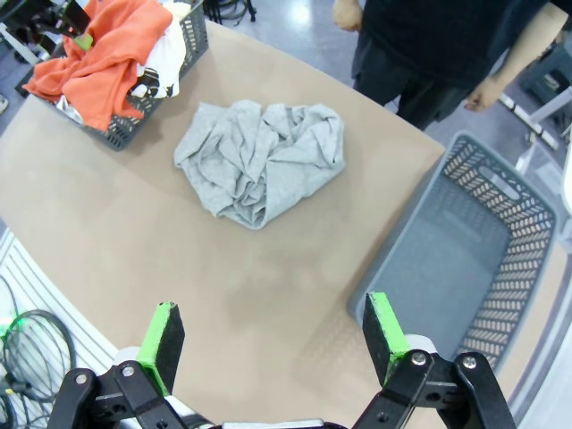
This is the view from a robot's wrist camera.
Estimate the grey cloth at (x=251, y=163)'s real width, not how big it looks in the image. Somewhere near 26.7cm.
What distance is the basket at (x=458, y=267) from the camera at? Approximately 47.9cm.
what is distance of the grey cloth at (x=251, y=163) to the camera 46.6cm from the camera.
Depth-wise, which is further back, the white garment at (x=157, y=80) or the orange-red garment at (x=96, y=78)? I'd go with the white garment.
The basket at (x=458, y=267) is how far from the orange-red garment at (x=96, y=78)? About 61.1cm.
